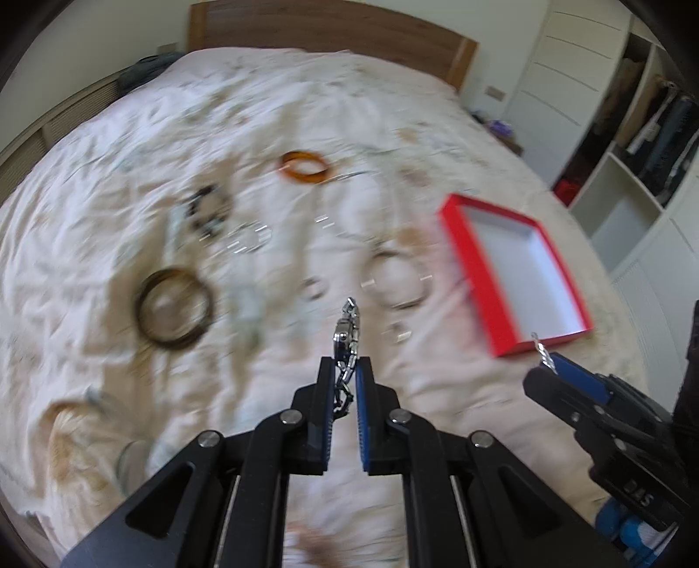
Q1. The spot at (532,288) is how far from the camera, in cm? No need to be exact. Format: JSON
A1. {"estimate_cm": 31}

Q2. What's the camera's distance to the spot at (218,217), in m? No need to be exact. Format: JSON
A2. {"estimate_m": 0.27}

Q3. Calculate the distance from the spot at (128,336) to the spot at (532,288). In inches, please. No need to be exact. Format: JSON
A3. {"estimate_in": 18}

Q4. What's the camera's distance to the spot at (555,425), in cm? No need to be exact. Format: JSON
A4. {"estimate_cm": 19}

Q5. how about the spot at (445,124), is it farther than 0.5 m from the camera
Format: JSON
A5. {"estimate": true}

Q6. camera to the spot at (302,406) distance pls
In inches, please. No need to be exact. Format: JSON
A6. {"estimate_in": 3}

